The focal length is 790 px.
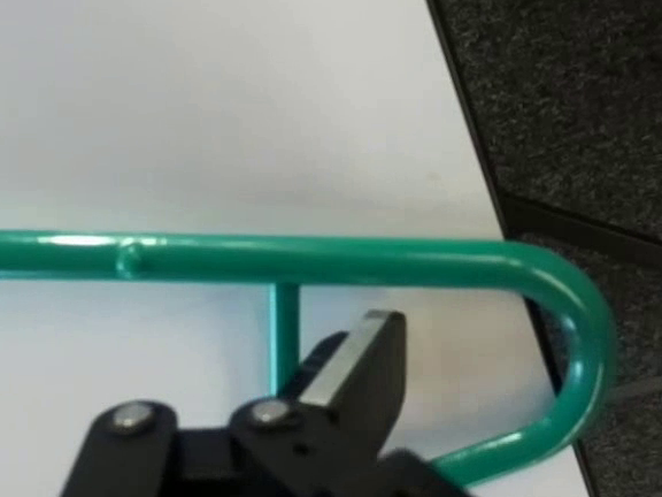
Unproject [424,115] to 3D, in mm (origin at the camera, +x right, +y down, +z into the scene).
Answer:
(16, -23, 133)

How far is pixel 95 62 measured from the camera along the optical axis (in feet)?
0.453

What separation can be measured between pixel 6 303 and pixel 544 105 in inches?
30.62

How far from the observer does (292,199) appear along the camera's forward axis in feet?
0.471

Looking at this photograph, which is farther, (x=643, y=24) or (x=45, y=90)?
(x=643, y=24)

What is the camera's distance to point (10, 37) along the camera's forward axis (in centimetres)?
13.8

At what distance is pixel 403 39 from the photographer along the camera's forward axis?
12.9cm

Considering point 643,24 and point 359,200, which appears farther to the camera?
point 643,24

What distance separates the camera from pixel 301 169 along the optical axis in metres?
0.141

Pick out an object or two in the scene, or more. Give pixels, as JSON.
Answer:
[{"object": "green hanger", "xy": [313, 260]}]

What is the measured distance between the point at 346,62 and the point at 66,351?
0.084 metres

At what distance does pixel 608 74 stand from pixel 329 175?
781 mm

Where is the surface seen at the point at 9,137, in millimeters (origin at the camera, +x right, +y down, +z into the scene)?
(-57, -20, 145)

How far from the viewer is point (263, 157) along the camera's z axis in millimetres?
141

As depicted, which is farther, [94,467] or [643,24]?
[643,24]

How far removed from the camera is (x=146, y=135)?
0.466 ft

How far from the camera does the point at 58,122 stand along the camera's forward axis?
5.63 inches

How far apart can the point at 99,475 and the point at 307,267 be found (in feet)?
0.165
